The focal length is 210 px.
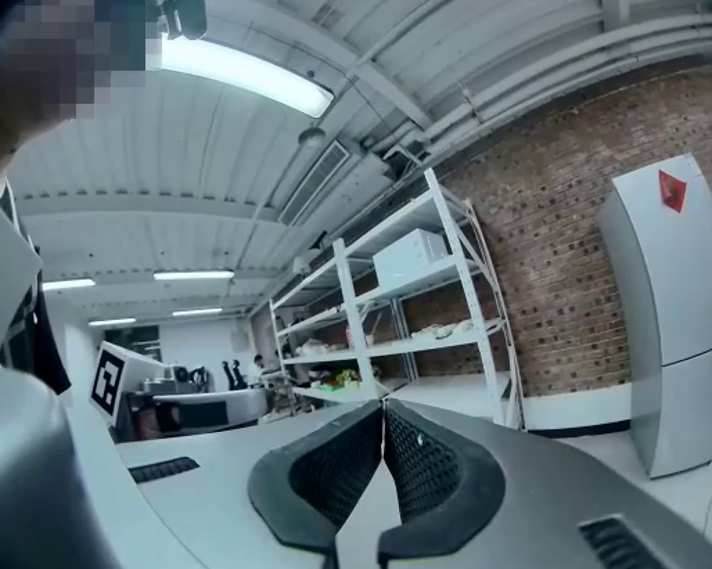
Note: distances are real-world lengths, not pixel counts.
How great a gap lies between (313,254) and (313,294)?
0.620m

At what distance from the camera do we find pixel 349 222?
2.504 m

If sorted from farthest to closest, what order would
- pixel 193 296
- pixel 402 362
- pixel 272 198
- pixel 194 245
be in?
pixel 193 296, pixel 194 245, pixel 272 198, pixel 402 362

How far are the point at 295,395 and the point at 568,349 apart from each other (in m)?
3.231

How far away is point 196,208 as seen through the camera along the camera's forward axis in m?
1.909

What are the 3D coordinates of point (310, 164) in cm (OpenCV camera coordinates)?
(-47.0, -121.2, 195.9)

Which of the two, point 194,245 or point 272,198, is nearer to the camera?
point 272,198

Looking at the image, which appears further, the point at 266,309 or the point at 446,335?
the point at 266,309

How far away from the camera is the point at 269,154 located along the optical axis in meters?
1.728

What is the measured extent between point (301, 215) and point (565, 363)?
2.795 m

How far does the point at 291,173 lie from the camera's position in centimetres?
202.9

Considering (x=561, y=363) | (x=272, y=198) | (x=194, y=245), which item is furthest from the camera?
(x=194, y=245)

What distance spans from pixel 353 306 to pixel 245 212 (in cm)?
173.0

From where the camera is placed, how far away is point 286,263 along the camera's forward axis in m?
4.155

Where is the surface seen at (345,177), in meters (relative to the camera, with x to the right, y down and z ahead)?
(-0.110, -0.987, 1.836)

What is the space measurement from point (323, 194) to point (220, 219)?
1188 mm

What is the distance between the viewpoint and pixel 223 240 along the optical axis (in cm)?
284.3

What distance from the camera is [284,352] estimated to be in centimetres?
340.2

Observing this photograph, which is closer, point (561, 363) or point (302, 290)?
point (561, 363)

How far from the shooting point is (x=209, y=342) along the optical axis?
504.7 cm

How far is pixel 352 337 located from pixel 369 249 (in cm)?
73.0

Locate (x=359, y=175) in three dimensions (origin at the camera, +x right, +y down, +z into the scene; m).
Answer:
(0.016, -1.001, 1.803)

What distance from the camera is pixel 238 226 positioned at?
2642 millimetres
